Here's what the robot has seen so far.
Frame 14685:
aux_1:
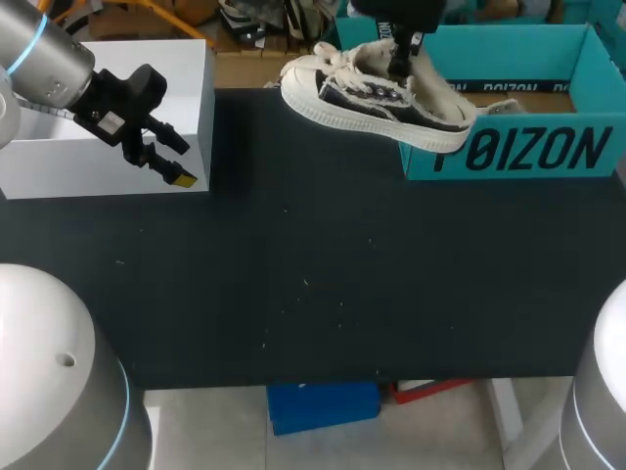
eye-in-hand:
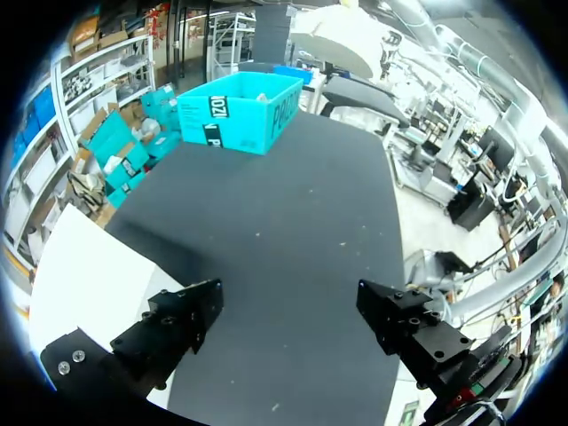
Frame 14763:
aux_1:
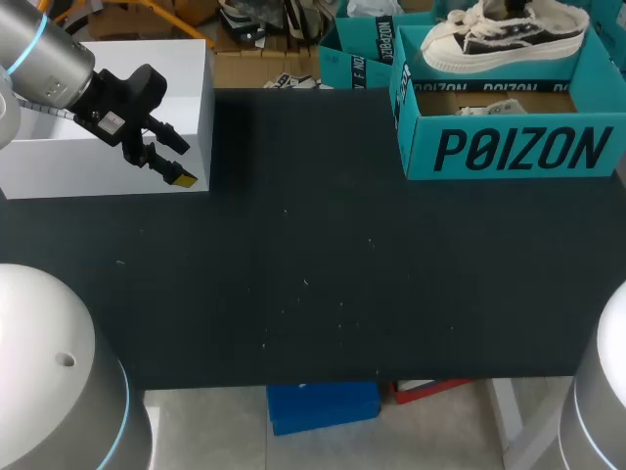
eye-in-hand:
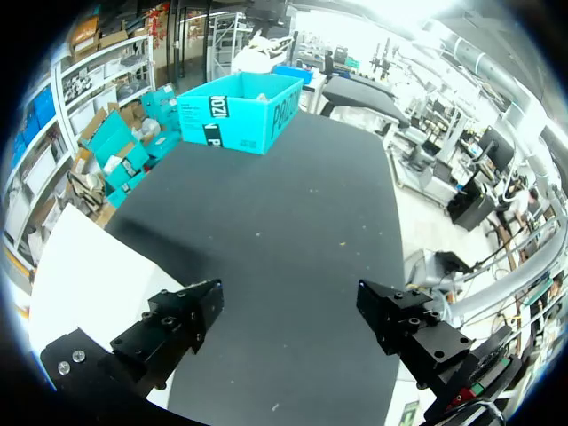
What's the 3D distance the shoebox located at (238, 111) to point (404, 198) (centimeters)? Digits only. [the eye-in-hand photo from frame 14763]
178.8
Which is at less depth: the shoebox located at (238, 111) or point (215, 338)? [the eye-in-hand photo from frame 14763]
point (215, 338)
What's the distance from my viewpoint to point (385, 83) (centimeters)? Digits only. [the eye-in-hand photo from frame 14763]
284.6
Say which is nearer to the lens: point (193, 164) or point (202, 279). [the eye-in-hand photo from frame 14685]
point (202, 279)
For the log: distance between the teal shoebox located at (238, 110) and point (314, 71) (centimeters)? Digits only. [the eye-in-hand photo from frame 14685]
148.2
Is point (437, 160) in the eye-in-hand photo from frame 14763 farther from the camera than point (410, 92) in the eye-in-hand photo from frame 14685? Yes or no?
no
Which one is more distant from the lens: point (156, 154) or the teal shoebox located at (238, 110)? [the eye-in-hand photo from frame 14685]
point (156, 154)
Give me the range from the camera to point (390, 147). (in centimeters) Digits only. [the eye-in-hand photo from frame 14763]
215.3
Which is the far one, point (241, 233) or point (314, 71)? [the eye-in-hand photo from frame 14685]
point (314, 71)
